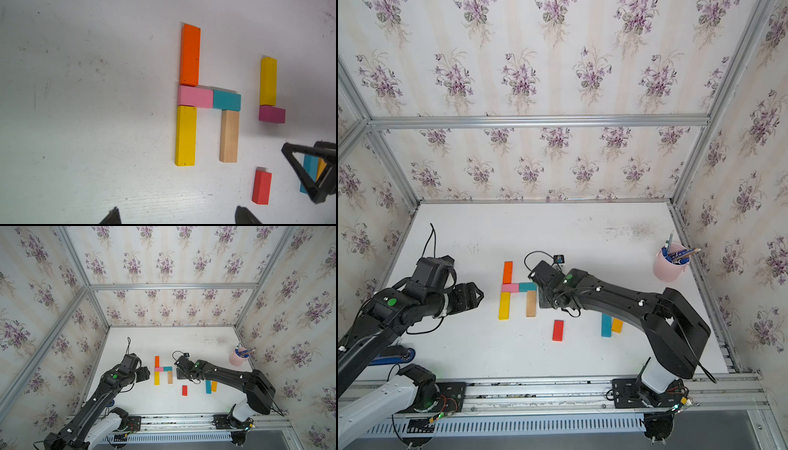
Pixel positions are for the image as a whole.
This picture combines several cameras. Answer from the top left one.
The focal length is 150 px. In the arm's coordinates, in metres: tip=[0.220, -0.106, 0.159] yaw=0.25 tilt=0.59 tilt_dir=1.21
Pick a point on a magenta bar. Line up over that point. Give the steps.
Magenta bar: pixel (272, 114)
Where the gripper would land: (146, 164)
Error right in the picture ~ 0.247 m
Error up in the picture ~ 0.077 m
Picture right, in the arm's axes = (cos(yaw), sin(yaw)) = (cos(0.25), sin(0.25)) = (0.969, 0.247)
Picture up, in the arm's axes = (-sin(yaw), cos(yaw)) = (-0.247, 0.969)
Move = error right * picture right + error up * picture up = 0.247 * (0.969, 0.247) + 0.077 * (-0.247, 0.969) = (0.220, 0.136) m
Goal = tip + move = (0.220, -0.106) + (0.220, 0.136) = (0.440, 0.030) m
Distance to move = sqrt(0.220**2 + 0.136**2) = 0.259 m
Lined up already (within 0.02 m)? 0.259 >= 0.02, so no
